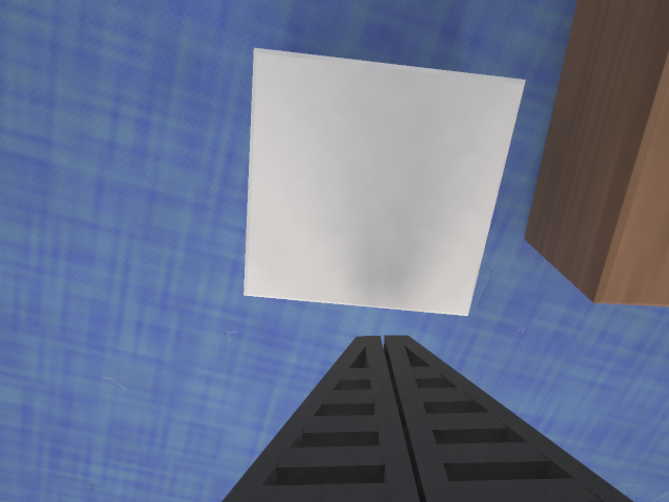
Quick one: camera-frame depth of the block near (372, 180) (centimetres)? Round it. 9
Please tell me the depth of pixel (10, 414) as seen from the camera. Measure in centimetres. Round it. 16
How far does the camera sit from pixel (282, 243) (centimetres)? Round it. 9
